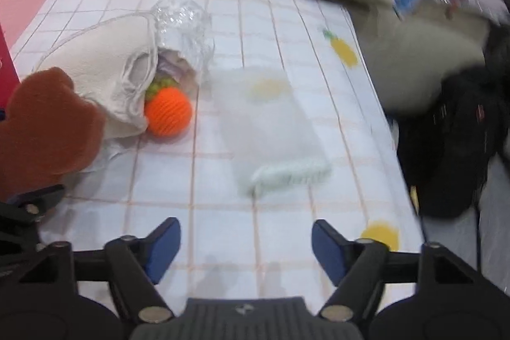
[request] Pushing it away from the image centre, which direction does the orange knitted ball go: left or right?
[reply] Left.
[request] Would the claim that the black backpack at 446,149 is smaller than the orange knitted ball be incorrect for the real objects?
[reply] Yes.
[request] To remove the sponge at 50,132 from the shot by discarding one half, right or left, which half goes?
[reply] Left.
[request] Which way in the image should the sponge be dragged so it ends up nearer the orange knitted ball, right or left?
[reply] Right.
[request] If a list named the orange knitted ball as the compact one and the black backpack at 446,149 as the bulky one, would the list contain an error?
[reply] No.
